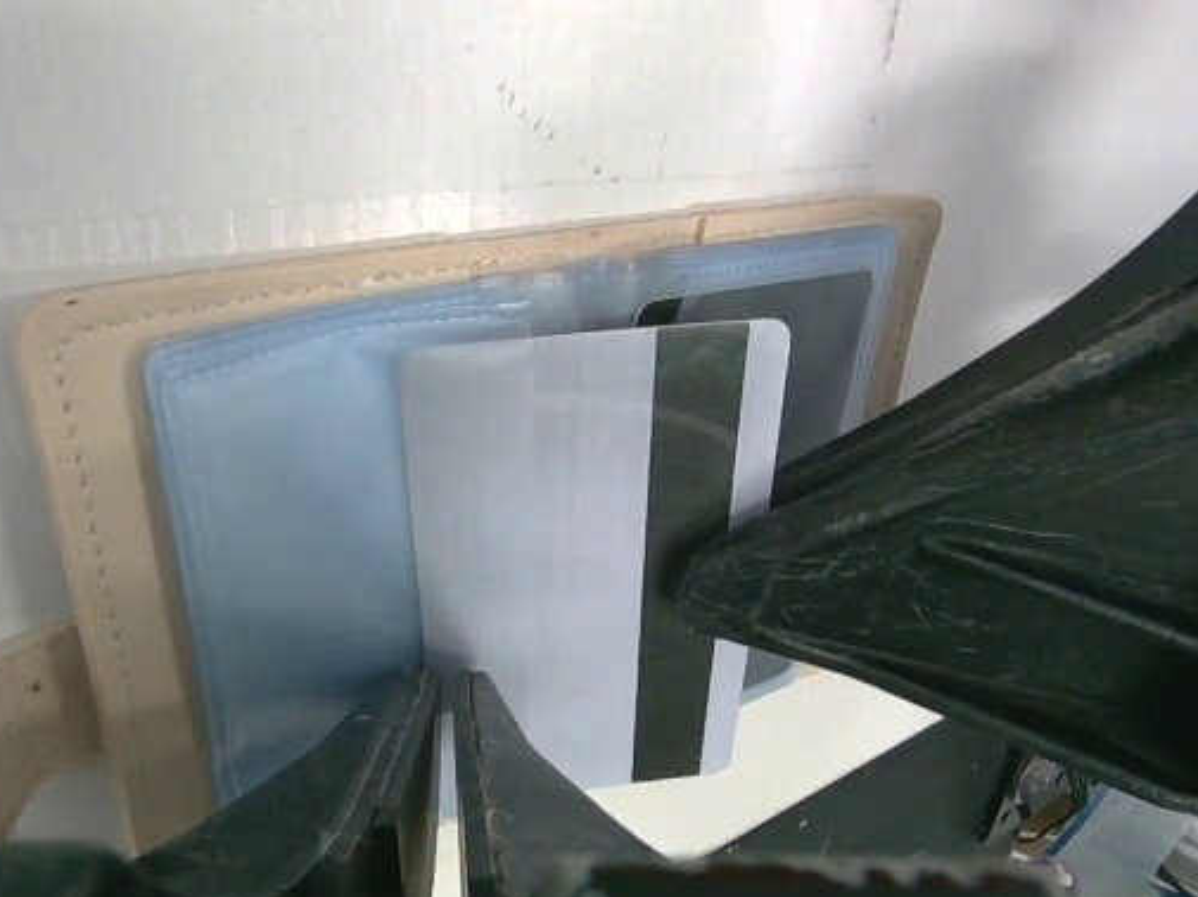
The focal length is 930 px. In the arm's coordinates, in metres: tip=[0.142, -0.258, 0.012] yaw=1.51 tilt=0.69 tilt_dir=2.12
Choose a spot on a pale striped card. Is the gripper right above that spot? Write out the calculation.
Pale striped card: at (530, 546)
Where the gripper would land: (420, 661)
Error right in the picture ≈ 0.014 m
Error up in the picture ≈ 0.022 m
Picture right, in the arm's axes = (cos(yaw), sin(yaw)) = (cos(1.51), sin(1.51)) = (0.061, 0.998)
Picture up, in the arm's axes = (-sin(yaw), cos(yaw)) = (-0.998, 0.061)
Move = error right × picture right + error up × picture up = 0.014 × (0.061, 0.998) + 0.022 × (-0.998, 0.061) = (-0.021, 0.015) m
Target = tip + move = (0.142, -0.258) + (-0.021, 0.015) = (0.121, -0.243) m
Distance to move = √((-0.021)² + 0.015²) = 0.026 m
Lined up (within 0.02 m)? 0.026 ≥ 0.02, so no
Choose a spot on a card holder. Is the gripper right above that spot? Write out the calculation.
Card holder: at (269, 546)
Where the gripper would land: (420, 661)
Error right in the picture ≈ -0.025 m
Error up in the picture ≈ 0.031 m
Picture right, in the arm's axes = (cos(yaw), sin(yaw)) = (cos(1.51), sin(1.51)) = (0.061, 0.998)
Picture up, in the arm's axes = (-sin(yaw), cos(yaw)) = (-0.998, 0.061)
Move = error right × picture right + error up × picture up = -0.025 × (0.061, 0.998) + 0.031 × (-0.998, 0.061) = (-0.032, -0.023) m
Target = tip + move = (0.142, -0.258) + (-0.032, -0.023) = (0.110, -0.281) m
Distance to move = √((-0.032)² + (-0.023)²) = 0.039 m
Lined up (within 0.02 m)? 0.039 ≥ 0.02, so no
